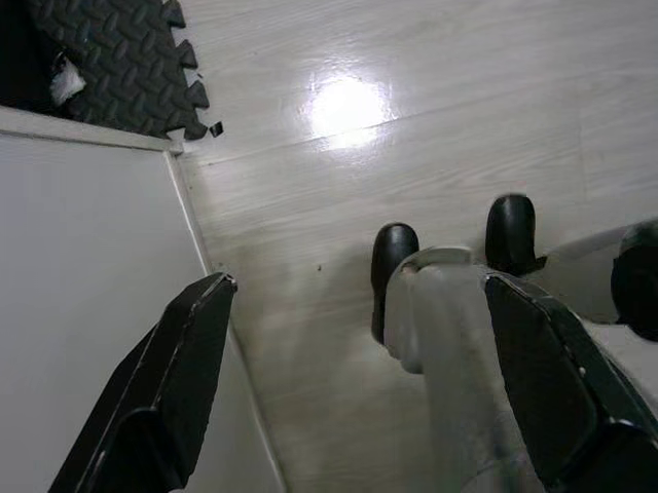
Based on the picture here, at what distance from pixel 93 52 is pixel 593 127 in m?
0.747

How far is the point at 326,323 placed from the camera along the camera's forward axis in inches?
27.01

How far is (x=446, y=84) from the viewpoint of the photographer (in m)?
0.625

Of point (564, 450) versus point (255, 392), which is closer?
point (564, 450)

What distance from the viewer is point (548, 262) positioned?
454 millimetres

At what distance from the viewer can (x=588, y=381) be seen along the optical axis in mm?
70

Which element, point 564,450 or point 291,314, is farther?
point 291,314

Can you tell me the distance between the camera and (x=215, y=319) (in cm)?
9.6

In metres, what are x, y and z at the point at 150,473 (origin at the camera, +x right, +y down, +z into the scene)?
(-0.032, 0.039, 0.071)

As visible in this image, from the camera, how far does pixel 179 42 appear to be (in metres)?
0.626

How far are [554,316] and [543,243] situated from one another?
649 millimetres

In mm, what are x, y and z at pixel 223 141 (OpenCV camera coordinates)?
(-172, -161, 643)

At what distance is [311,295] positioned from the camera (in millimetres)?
677

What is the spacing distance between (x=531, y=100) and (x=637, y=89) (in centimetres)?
15.7

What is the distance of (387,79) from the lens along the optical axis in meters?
0.625

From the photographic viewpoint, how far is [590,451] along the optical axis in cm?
6.9

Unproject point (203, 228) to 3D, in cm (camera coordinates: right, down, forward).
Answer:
(-20.9, -2.7, 66.3)

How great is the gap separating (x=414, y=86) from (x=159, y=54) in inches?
14.76

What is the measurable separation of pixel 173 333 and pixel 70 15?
2.298 ft

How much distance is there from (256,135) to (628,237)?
49.7 centimetres
